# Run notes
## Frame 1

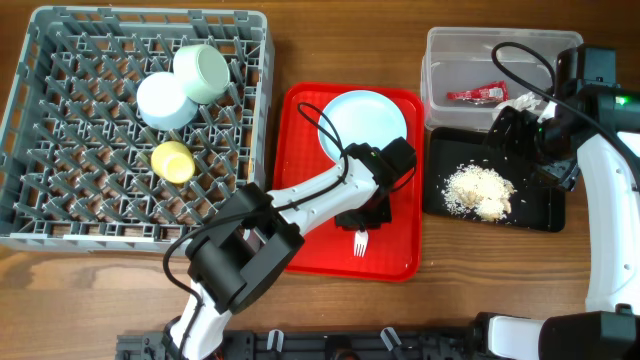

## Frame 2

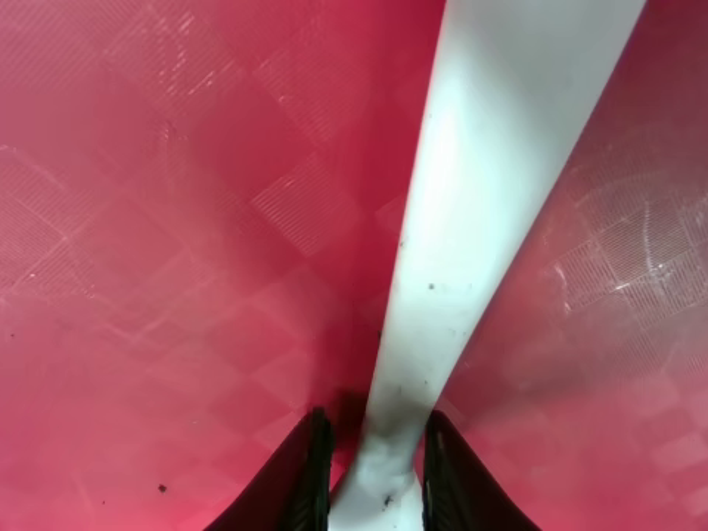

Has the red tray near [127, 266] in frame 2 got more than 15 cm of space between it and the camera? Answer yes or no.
no
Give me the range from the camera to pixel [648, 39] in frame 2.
5.9 cm
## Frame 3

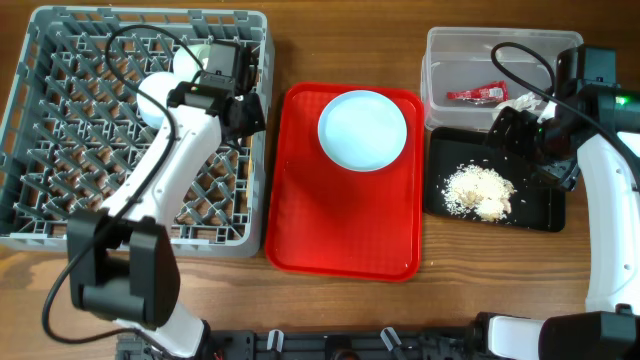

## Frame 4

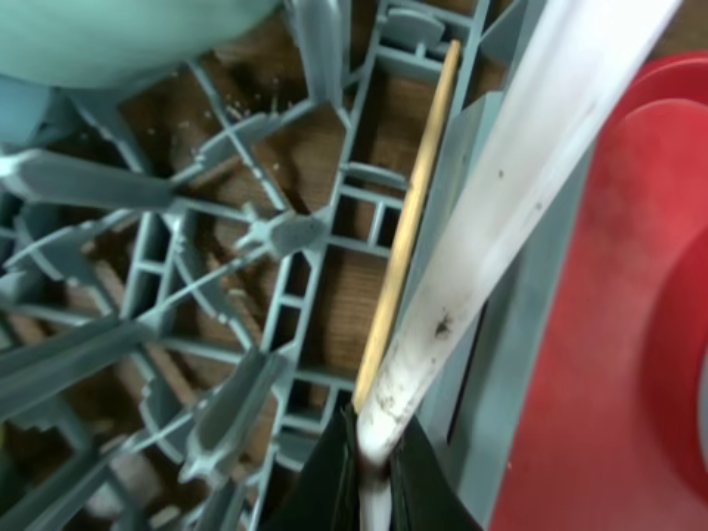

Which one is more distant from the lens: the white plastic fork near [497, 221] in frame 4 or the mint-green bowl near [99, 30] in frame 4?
the mint-green bowl
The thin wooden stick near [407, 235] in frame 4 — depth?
16.6 cm
